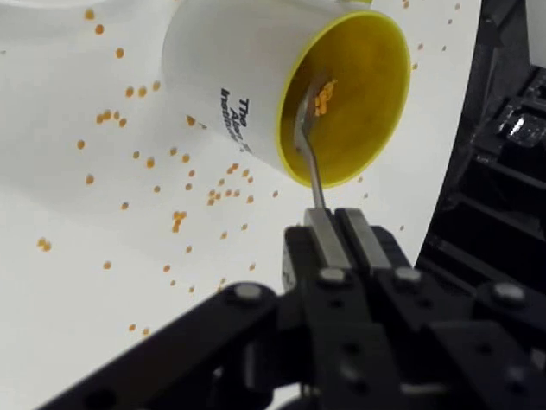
[request] Please give distance of the point at (98, 272) from the white mug seen at (236, 55).
[reply] Estimated: 6 in.
[request] So is the white mug seen at (236, 55) further from the camera than 4 in, would you say? Write 1 for yes and 0 for no.
[reply] 1
[request] Is the distance from the camera to the point at (113, 163) greater than the distance to the point at (537, 392)? Write 1 for yes and 0 for no.
[reply] 1
[request] Distance of the point at (259, 1) from camera < 7 in? Write 1 for yes and 0 for no.
[reply] 0
